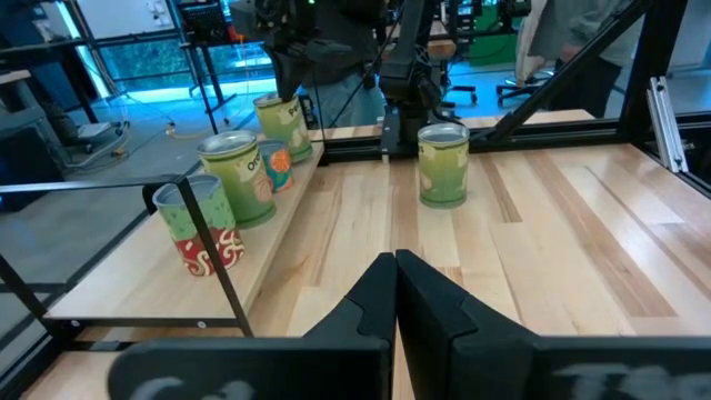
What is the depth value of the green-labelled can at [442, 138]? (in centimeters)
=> ~47.2 centimeters
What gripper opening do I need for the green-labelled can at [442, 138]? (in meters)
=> ~0.063 meters
